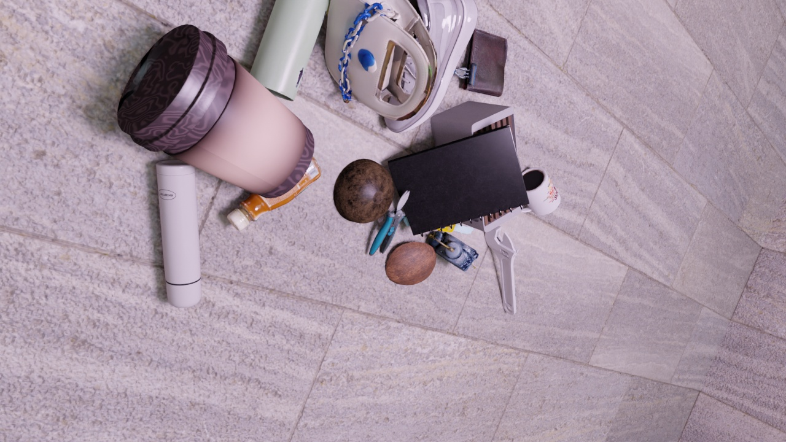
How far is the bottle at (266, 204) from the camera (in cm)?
91.3
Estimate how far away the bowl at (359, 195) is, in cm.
103.3
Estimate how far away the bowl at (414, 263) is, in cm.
115.1
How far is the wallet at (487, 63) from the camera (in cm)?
114.0
